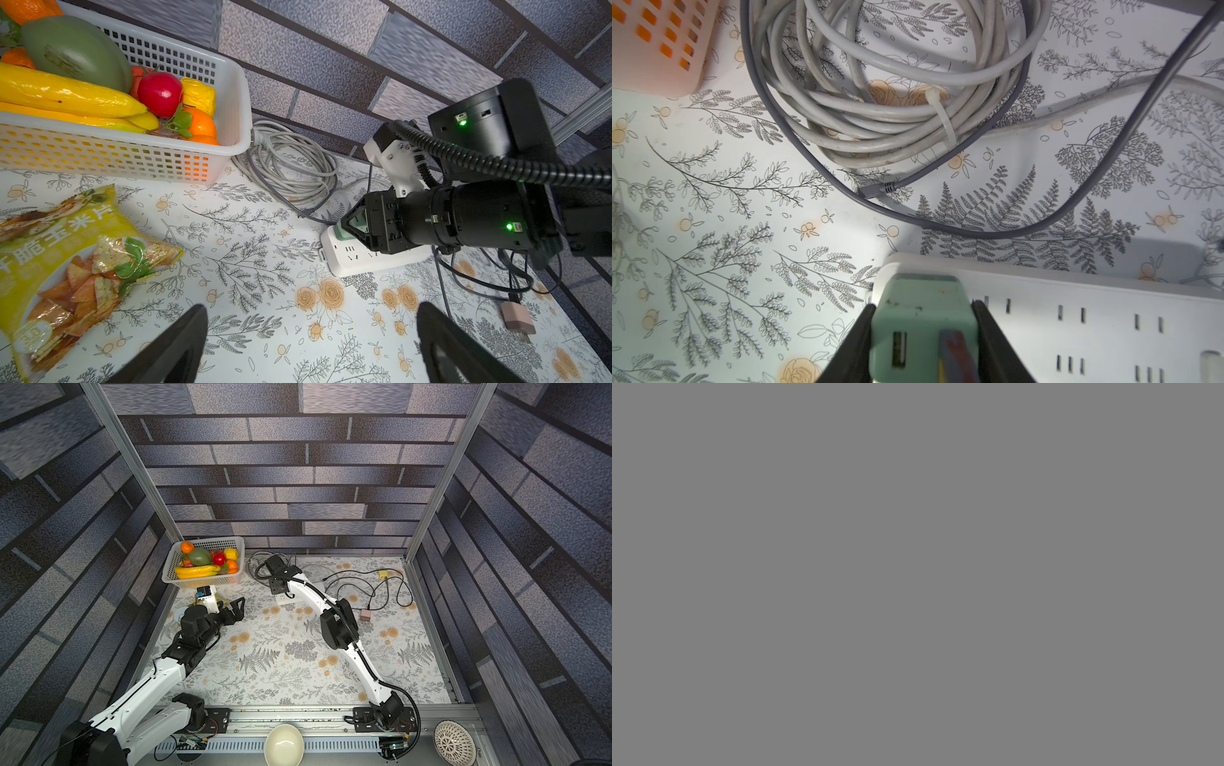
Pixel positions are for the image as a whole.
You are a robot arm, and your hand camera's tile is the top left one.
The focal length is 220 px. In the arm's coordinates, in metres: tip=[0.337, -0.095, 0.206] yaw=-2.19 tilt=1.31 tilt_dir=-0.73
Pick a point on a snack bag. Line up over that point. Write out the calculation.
Snack bag: pixel (60, 252)
Spot straight below the gripper: (238, 382)
Error right in the image ≈ -0.179 m
Error up in the image ≈ 0.070 m
Image right, in the arm's axes = (cos(yaw), sin(yaw)) = (cos(-2.19), sin(-2.19)) = (-0.580, -0.814)
Image up, in the arm's axes = (-sin(yaw), cos(yaw)) = (0.814, -0.580)
Move = error right * image right + error up * image up = -0.179 * (-0.580, -0.814) + 0.070 * (0.814, -0.580) = (0.161, 0.105) m
Goal = tip + move = (0.337, -0.095) + (0.161, 0.105) = (0.498, 0.010) m
Length of the move = sqrt(0.161^2 + 0.105^2) = 0.192 m
Lined up before the move (within 0.02 m)? 0.192 >= 0.02, so no
